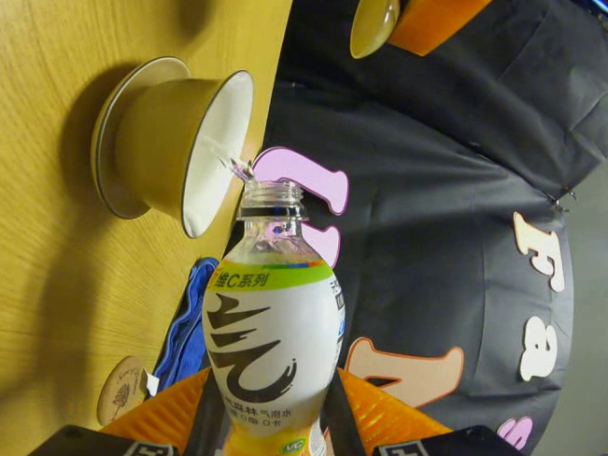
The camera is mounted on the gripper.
camera to the surface at x=370, y=154 longer than camera to the surface at x=194, y=381? Write 1 for yes and 0 for no.

1

camera to the surface at x=402, y=288 longer than camera to the surface at x=517, y=193? Write 1 for yes and 0 for no.

0

camera to the surface at x=302, y=42 longer than camera to the surface at x=371, y=371? Write 1 for yes and 0 for no.

1

Say the depth of the surface at x=325, y=27.

29.0 inches

